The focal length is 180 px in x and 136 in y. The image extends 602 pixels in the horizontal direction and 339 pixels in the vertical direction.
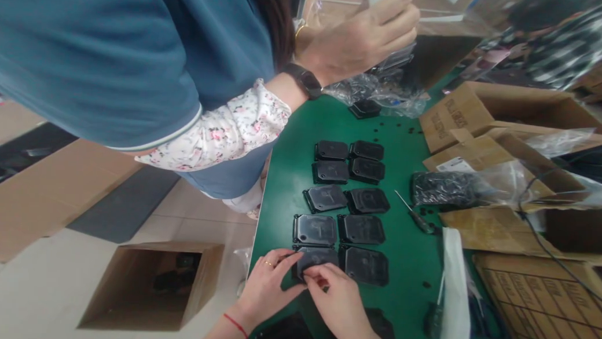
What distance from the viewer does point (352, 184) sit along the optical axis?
0.551 m

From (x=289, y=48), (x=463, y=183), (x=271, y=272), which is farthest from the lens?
(x=463, y=183)

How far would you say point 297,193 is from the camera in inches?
20.03

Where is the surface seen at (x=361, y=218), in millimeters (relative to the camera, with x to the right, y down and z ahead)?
(140, 152, 468)

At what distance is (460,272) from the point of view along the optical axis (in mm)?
452

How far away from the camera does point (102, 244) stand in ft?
2.624

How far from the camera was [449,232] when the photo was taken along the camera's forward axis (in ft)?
1.633

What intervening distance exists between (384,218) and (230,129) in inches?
18.11

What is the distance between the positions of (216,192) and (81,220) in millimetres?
1112

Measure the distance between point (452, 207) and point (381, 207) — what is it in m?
0.178

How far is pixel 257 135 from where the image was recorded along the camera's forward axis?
0.691 feet

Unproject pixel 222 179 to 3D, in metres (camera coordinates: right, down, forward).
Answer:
(-0.185, 0.032, 0.411)

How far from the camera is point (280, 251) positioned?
1.259 ft

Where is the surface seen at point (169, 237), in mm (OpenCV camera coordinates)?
(-833, 569, 1077)

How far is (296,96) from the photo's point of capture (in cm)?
22.6

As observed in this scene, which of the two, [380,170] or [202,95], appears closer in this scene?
[202,95]

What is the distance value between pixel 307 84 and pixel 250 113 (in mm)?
85

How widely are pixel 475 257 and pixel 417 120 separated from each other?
1.941 ft

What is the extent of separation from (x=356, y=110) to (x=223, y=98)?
628mm

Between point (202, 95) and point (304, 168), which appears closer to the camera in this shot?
point (202, 95)

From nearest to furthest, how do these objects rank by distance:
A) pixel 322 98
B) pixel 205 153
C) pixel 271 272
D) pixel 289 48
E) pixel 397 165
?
pixel 205 153 → pixel 289 48 → pixel 271 272 → pixel 397 165 → pixel 322 98

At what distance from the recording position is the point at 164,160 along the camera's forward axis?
0.171 meters

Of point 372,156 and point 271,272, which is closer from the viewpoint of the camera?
point 271,272
